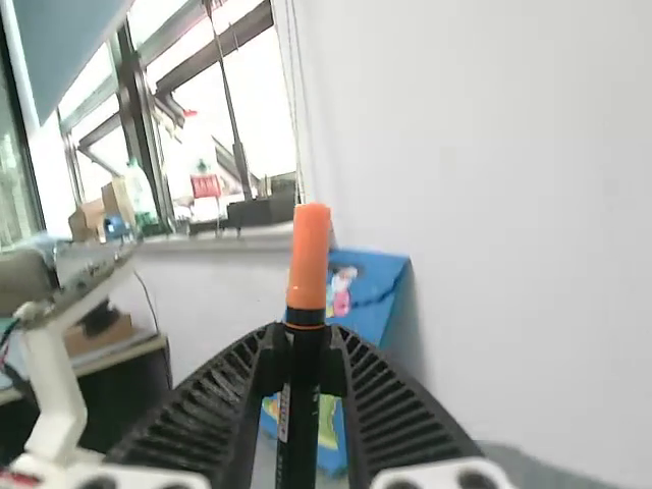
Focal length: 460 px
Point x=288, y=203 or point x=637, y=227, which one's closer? point x=637, y=227
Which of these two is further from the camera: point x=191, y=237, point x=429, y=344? point x=191, y=237
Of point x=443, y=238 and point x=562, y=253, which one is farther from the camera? point x=443, y=238
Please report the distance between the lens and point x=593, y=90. 40.0 centimetres
